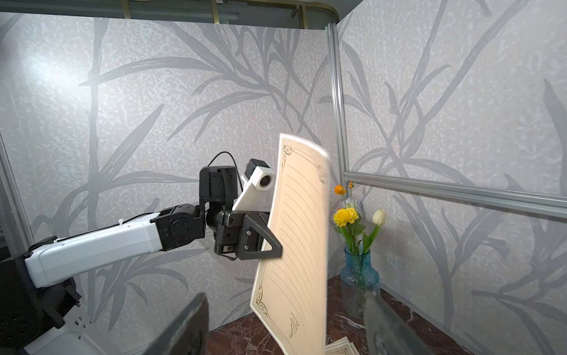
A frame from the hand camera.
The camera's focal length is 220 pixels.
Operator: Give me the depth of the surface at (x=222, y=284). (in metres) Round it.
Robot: 0.78
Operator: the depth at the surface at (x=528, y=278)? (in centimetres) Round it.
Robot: 45
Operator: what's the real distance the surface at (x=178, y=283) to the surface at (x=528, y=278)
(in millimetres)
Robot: 923
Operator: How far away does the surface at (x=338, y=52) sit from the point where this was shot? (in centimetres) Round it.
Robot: 83
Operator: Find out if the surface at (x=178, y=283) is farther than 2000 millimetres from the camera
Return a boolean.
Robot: False
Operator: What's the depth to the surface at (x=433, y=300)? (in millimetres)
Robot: 656
